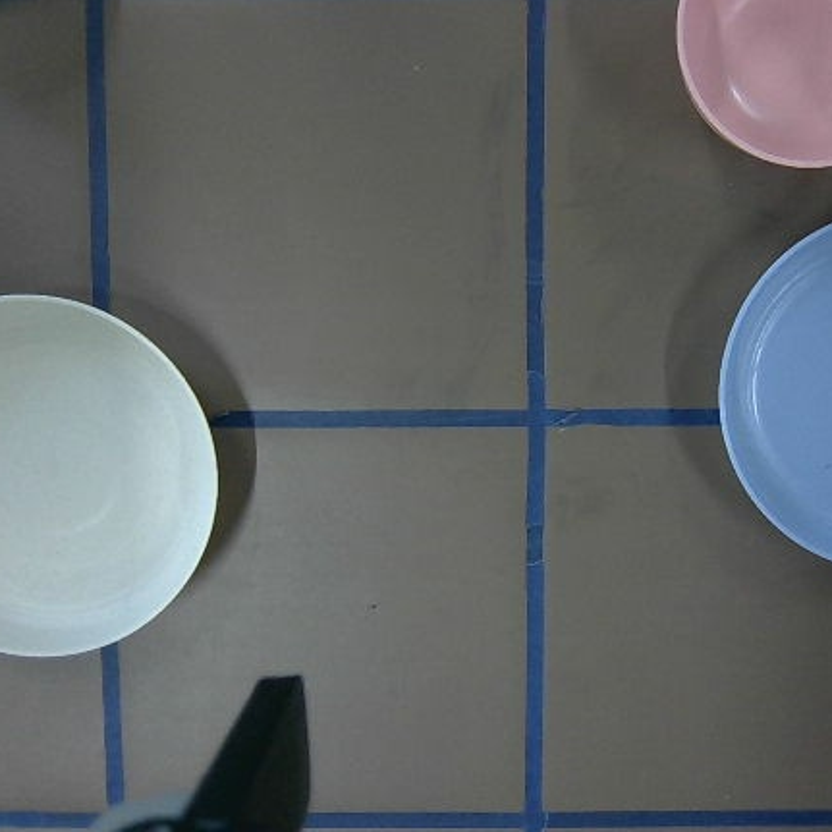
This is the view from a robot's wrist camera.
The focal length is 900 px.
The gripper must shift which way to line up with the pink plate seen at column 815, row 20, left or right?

Right!

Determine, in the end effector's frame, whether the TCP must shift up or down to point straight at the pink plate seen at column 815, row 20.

It's up in the gripper's frame.

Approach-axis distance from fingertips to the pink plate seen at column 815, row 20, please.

That'd be 35.7 cm.

